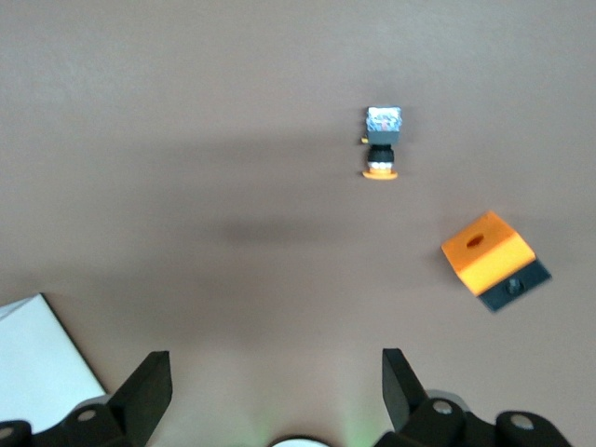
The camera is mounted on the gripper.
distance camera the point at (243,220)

46.8 centimetres or so.

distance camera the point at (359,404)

55.8 centimetres or so.

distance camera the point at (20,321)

51.0 centimetres or so.

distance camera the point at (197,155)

44.4 centimetres or so.

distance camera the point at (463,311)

47.5 centimetres or so.

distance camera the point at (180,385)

59.1 centimetres or so.

